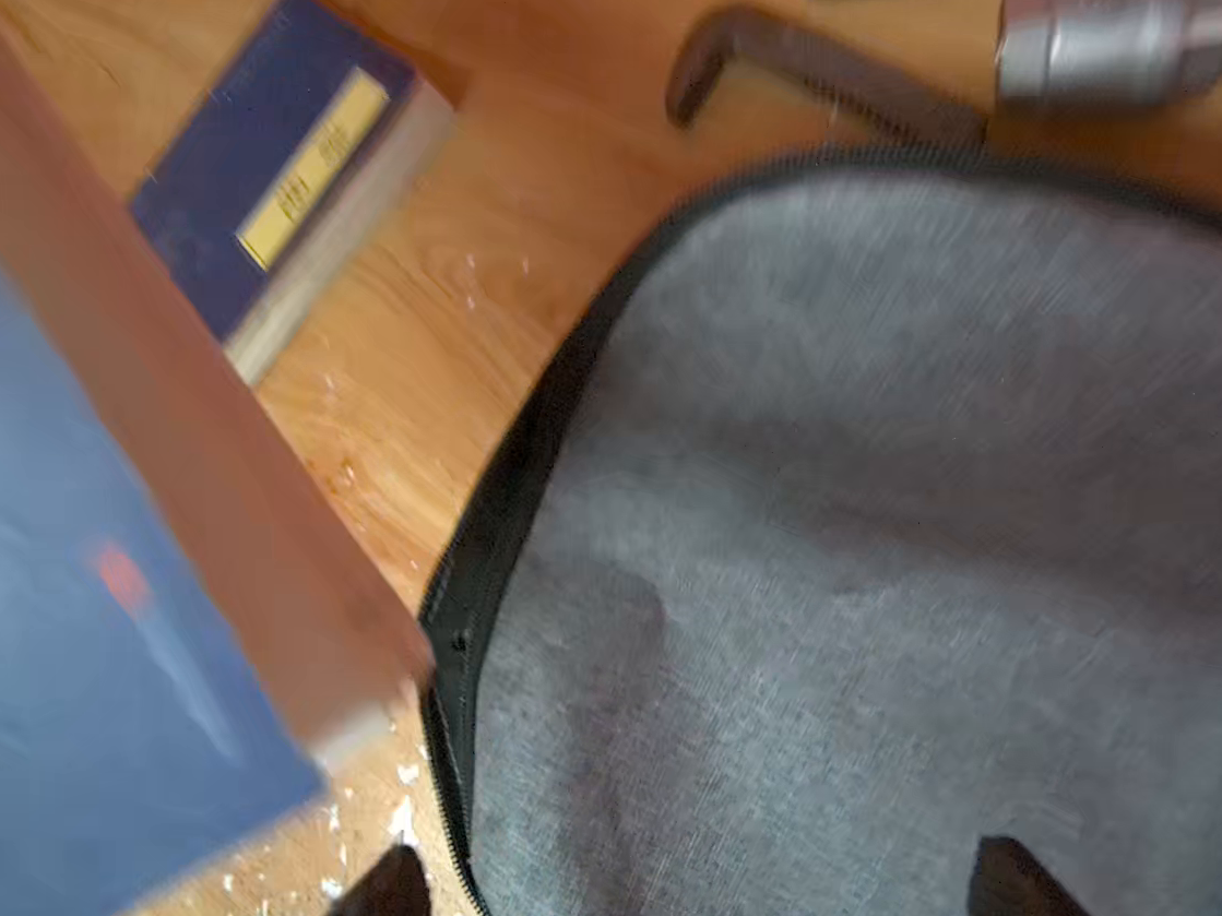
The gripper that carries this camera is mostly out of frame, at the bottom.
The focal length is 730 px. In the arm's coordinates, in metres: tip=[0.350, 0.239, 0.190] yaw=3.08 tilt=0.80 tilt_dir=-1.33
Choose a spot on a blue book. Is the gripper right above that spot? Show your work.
Blue book: pixel (317, 128)
Where the gripper would land: (828, 769)
Offset right in the image ≈ -0.218 m
Offset up in the image ≈ 0.255 m
Image right, in the arm's axes = (cos(yaw), sin(yaw)) = (cos(3.08), sin(3.08)) = (-0.998, 0.062)
Image up, in the arm's axes = (-sin(yaw), cos(yaw)) = (-0.062, -0.998)
Move = offset right · image right + offset up · image up = -0.218 · (-0.998, 0.062) + 0.255 · (-0.062, -0.998) = (0.202, -0.268) m
Goal = tip + move = (0.350, 0.239) + (0.202, -0.268) = (0.552, -0.029) m
Length of the move = √(0.202² + (-0.268)²) = 0.336 m
Lined up (within 0.02 m)? 0.336 ≥ 0.02, so no
